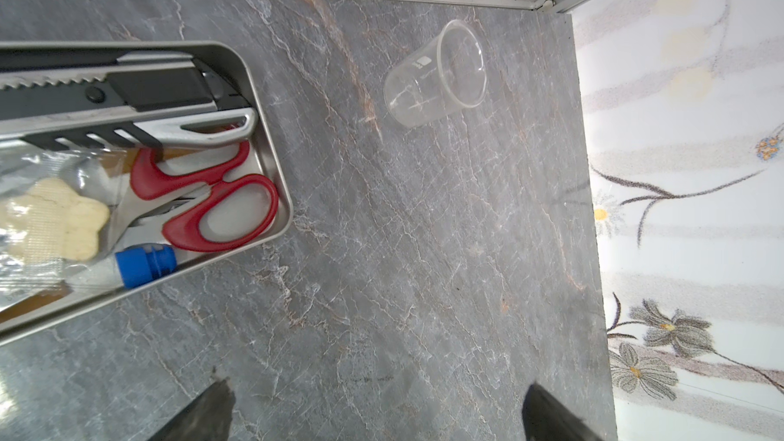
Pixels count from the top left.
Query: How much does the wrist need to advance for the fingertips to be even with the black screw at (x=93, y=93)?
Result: 2.2 inches.
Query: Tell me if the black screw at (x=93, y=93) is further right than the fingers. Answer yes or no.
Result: No.
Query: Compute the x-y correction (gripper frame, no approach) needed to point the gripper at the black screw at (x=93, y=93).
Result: Left: 4.2 inches, up: 3.2 inches.
